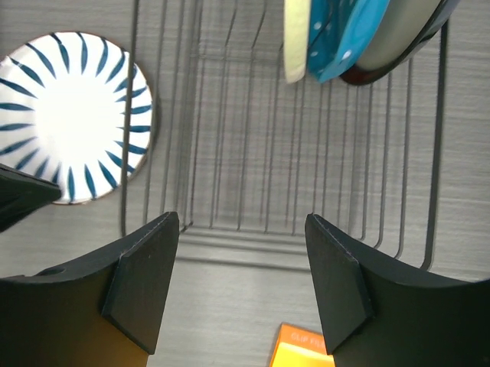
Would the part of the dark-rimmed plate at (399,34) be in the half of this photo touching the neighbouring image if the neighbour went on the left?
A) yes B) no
B
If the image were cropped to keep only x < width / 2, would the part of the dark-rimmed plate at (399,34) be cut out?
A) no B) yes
B
